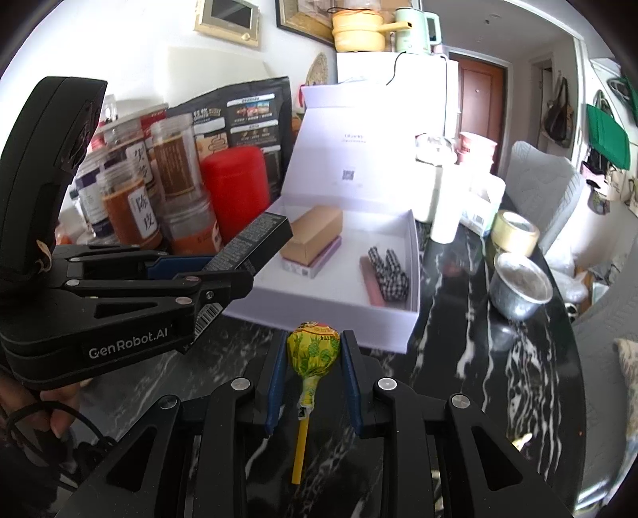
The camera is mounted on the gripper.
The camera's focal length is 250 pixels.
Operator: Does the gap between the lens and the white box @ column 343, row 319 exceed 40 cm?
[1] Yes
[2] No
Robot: [2]
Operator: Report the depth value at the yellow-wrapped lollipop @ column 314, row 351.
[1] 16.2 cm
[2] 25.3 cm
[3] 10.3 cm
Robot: [3]
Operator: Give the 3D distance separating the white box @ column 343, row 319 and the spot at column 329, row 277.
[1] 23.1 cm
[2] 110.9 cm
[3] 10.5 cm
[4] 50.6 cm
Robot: [3]
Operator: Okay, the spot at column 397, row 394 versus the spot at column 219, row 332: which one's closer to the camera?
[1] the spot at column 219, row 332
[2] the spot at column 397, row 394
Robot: [2]
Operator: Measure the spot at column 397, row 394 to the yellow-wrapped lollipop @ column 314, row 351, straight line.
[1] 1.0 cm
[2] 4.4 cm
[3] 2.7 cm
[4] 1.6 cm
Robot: [2]
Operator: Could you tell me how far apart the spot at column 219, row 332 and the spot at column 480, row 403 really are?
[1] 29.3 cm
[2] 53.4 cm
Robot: [1]
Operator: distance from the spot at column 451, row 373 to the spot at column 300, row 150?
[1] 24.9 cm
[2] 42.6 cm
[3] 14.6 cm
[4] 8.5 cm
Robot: [2]
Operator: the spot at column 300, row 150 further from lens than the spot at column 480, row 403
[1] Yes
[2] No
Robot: [1]
